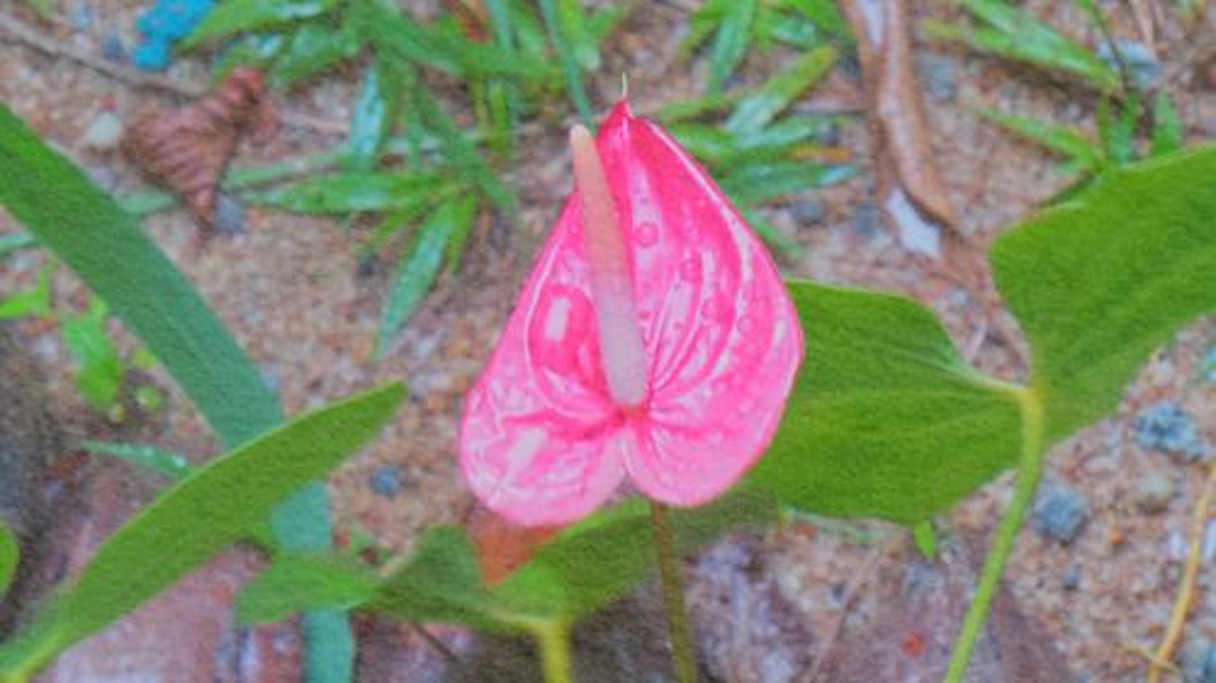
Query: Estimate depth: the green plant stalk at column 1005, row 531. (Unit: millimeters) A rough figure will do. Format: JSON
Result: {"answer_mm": 765}
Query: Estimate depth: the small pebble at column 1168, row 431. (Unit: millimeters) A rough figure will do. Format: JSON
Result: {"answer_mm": 1027}
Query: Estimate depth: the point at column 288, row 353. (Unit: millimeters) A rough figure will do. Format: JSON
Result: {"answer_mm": 1063}
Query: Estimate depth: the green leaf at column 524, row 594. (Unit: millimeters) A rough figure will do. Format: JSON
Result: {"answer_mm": 774}
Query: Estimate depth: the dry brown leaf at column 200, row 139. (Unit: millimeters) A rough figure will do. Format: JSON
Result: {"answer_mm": 1088}
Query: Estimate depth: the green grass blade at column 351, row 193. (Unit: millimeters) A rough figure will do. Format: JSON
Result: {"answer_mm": 1074}
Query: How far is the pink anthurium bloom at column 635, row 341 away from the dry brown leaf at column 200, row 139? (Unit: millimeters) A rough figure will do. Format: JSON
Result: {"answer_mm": 422}
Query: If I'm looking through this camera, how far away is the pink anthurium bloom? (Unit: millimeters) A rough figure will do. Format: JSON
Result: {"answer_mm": 697}
